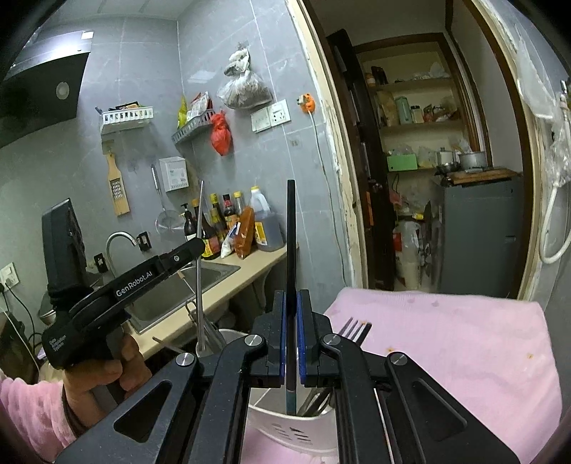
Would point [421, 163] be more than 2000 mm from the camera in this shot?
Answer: no
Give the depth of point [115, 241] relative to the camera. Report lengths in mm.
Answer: approximately 713 mm
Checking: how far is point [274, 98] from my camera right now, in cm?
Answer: approximately 68 cm
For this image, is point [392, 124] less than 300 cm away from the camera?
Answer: yes
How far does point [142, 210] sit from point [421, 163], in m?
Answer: approximately 1.93 m
